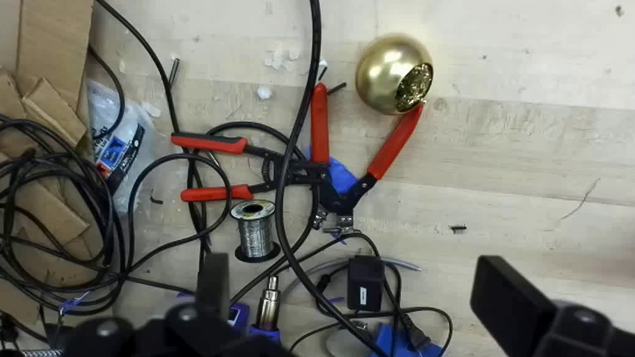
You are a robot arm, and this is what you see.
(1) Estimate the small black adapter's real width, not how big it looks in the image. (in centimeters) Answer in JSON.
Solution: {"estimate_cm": 4}
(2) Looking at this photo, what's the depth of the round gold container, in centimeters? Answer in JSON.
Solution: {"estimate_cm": 38}
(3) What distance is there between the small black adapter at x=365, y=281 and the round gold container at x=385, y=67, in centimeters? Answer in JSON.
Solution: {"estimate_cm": 22}
